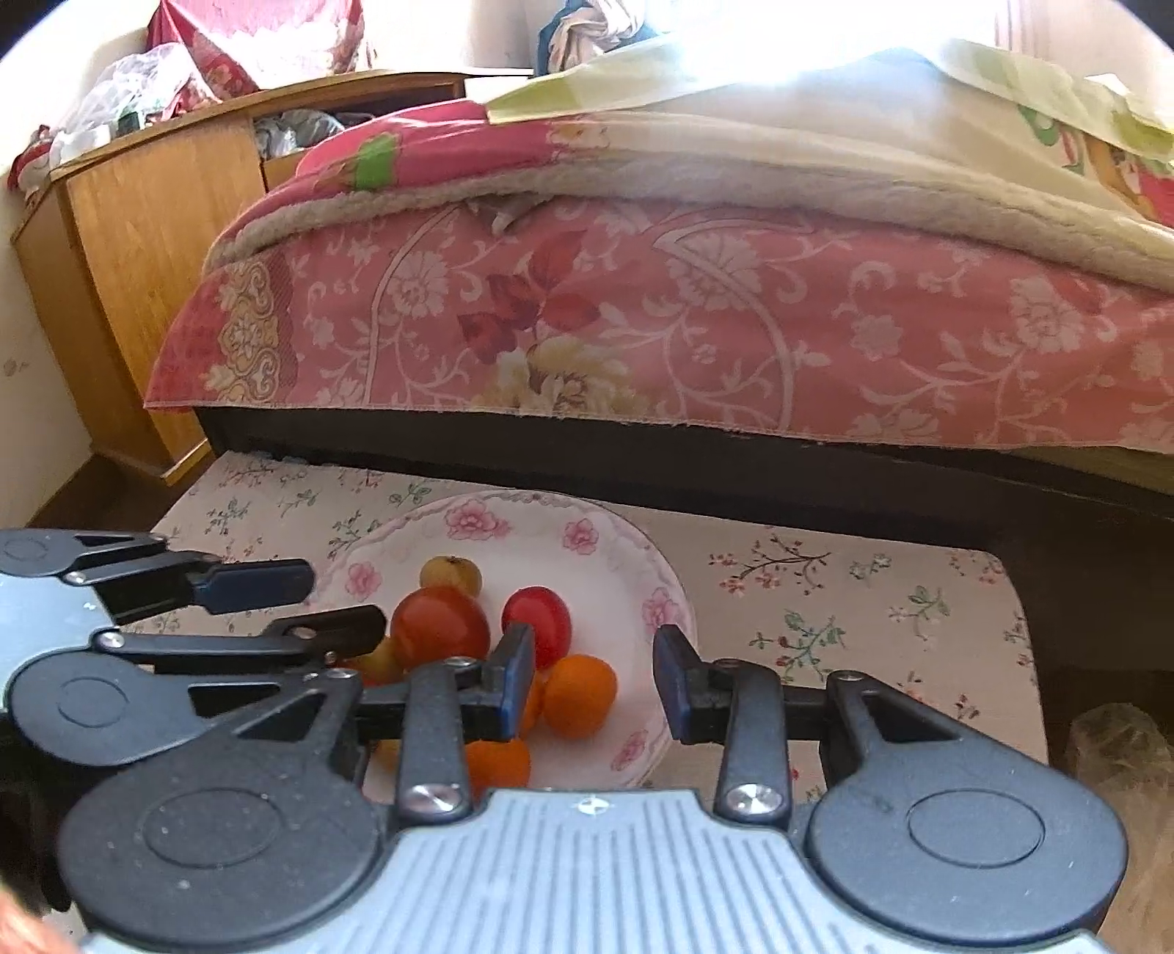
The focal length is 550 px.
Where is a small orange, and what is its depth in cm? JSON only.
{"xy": [580, 684], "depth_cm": 18.8}
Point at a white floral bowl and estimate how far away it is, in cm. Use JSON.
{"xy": [527, 538], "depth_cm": 27.0}
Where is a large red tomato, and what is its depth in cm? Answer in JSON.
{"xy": [434, 621], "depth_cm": 20.8}
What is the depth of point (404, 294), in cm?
28.1
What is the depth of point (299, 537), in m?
0.31
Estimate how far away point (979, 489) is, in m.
0.23
